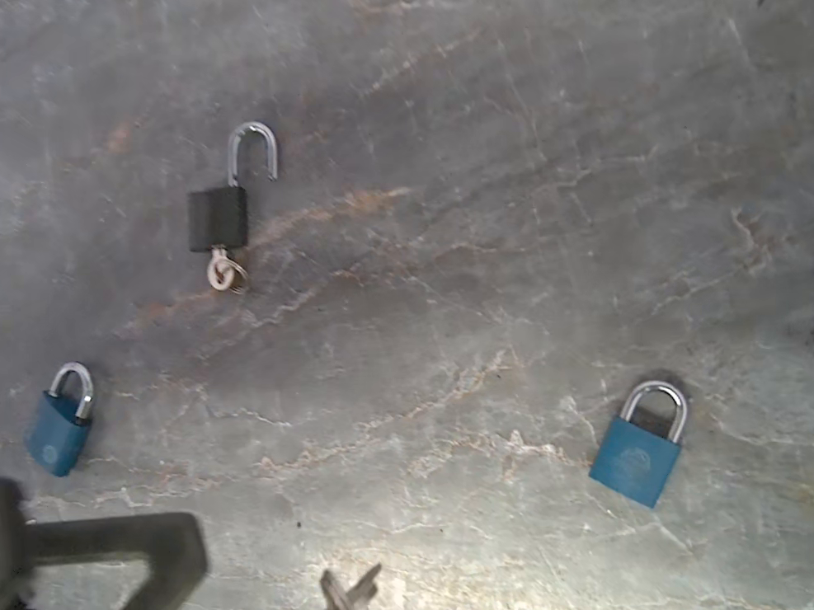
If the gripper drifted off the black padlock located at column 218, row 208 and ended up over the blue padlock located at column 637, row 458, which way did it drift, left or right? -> Right
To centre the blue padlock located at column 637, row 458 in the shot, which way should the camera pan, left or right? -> Right
